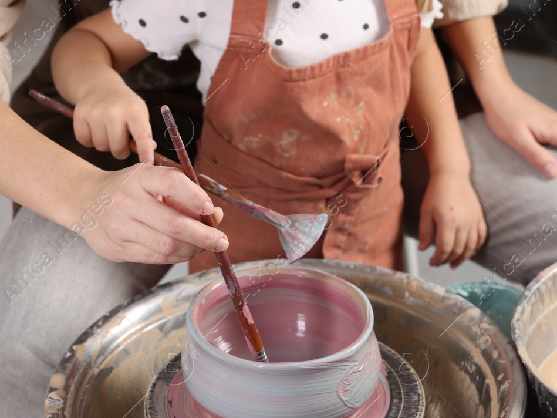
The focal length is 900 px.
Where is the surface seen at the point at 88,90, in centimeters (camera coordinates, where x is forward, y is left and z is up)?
(97, 20, 13)

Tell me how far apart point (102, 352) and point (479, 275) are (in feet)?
4.18

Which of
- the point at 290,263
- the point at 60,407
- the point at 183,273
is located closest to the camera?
the point at 60,407

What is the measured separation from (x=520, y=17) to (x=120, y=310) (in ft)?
7.15

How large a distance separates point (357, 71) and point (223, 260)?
1.13 ft

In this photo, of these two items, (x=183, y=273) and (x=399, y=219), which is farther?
(x=183, y=273)

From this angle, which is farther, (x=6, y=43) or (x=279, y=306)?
(x=6, y=43)

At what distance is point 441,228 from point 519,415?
0.43 metres

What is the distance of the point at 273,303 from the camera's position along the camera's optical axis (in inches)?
35.4

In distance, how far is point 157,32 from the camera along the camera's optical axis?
3.50 ft

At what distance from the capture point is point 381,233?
1149 mm

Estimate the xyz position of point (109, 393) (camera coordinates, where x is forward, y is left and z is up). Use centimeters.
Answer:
(90, 17, -19)

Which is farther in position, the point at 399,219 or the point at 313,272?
the point at 399,219

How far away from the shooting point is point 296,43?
3.46 feet

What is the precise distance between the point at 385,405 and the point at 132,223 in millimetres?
289

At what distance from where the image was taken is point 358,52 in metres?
1.04

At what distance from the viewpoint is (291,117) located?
1.03 metres

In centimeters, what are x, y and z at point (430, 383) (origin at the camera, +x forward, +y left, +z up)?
(96, -16, -19)

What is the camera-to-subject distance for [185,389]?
841 millimetres

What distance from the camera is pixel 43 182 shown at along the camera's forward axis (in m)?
0.91

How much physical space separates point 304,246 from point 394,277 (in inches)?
6.5

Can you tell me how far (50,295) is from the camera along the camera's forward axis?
3.53 feet

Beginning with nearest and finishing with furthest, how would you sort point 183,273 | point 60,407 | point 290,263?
point 60,407, point 290,263, point 183,273
